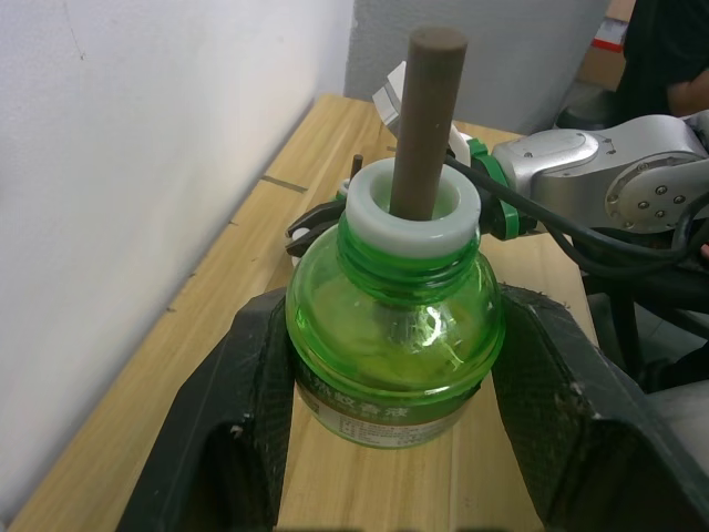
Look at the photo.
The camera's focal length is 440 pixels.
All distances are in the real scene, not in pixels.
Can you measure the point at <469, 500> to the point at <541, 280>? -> 188mm
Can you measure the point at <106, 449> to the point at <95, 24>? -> 196mm
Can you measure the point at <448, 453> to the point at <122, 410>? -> 173mm
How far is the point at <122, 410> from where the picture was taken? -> 229mm
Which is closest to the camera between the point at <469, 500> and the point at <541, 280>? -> the point at <469, 500>
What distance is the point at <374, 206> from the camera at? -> 66mm
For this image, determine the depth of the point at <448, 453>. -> 227mm
